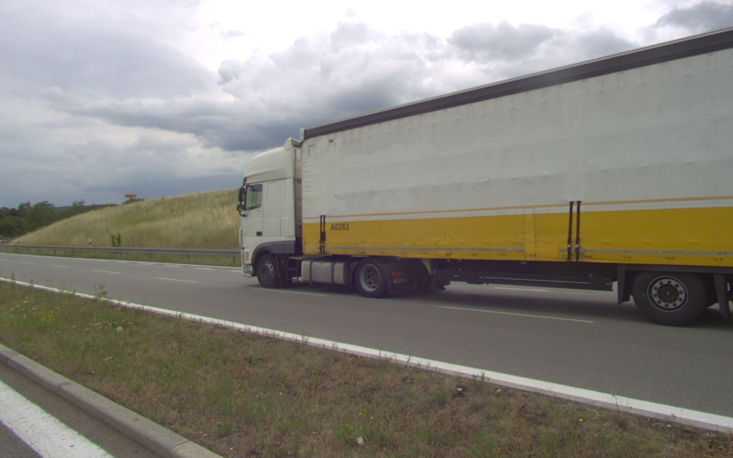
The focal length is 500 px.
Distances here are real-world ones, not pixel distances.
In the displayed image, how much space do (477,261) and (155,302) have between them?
6.96 m

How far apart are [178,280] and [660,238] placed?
581 inches

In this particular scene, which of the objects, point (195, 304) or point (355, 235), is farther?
point (355, 235)

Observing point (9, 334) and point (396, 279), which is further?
point (396, 279)

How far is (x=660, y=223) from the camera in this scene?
737 centimetres

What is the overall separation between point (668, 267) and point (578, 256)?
125 centimetres

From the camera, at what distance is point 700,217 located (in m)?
7.04

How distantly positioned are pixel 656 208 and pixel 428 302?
4.50m

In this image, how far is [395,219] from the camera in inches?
416

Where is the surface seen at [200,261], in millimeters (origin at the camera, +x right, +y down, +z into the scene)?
(-9936, 1862, 29530)

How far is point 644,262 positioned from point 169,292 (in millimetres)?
10574

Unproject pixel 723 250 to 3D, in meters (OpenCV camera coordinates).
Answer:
(4.83, 0.29, 6.89)

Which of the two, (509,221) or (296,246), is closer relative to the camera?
(509,221)

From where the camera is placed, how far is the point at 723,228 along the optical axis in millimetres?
6865

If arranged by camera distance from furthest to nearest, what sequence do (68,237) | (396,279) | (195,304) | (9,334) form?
1. (68,237)
2. (396,279)
3. (195,304)
4. (9,334)

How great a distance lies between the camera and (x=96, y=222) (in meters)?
52.0

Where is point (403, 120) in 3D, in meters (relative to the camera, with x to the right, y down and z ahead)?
(0.77, -2.20, 10.39)

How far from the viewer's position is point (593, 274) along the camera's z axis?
8.55m

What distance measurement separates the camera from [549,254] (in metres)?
8.41

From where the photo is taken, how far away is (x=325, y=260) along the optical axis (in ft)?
39.9

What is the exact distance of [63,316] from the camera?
874cm

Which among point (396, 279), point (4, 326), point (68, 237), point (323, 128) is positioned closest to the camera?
point (4, 326)

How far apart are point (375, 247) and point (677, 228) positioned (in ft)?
18.5
